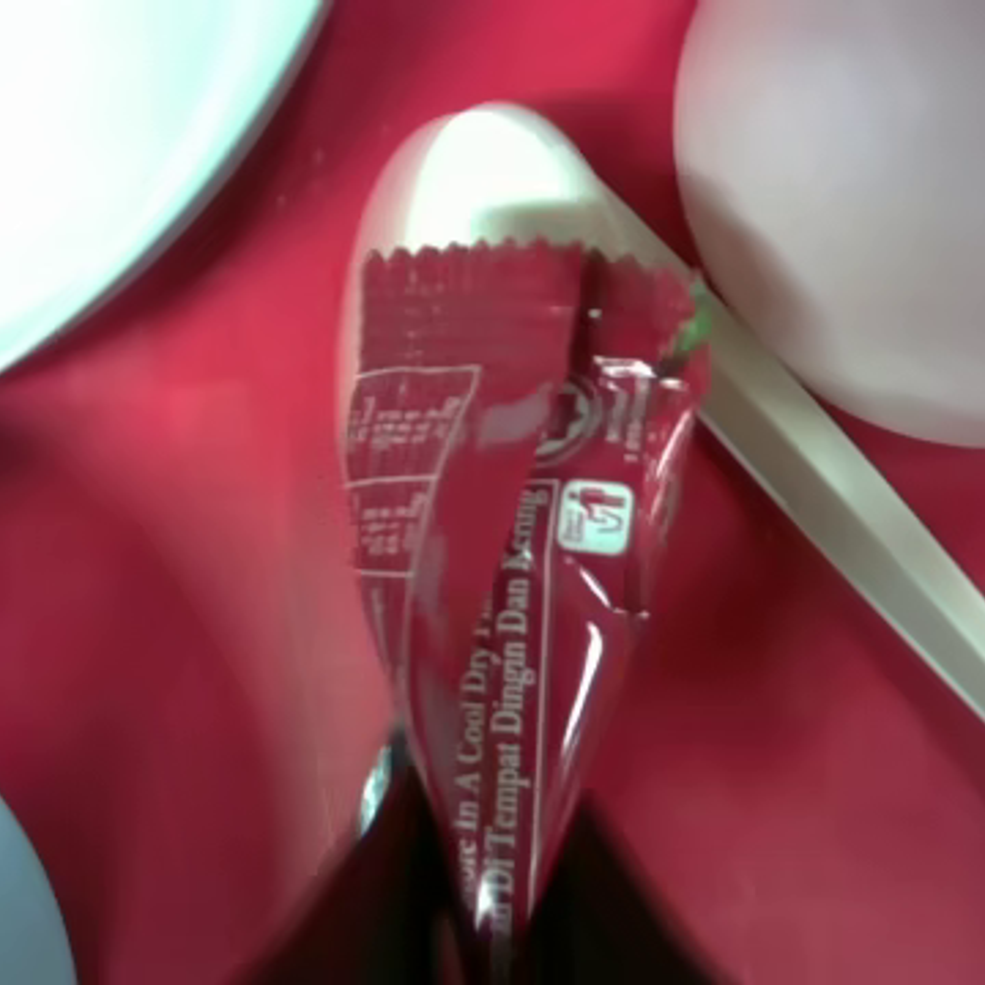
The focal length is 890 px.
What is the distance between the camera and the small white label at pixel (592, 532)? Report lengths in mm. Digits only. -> 78
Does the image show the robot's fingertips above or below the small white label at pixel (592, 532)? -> below
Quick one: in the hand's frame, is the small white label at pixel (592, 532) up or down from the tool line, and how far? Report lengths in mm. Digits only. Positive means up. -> +35
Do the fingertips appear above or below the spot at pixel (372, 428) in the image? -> below
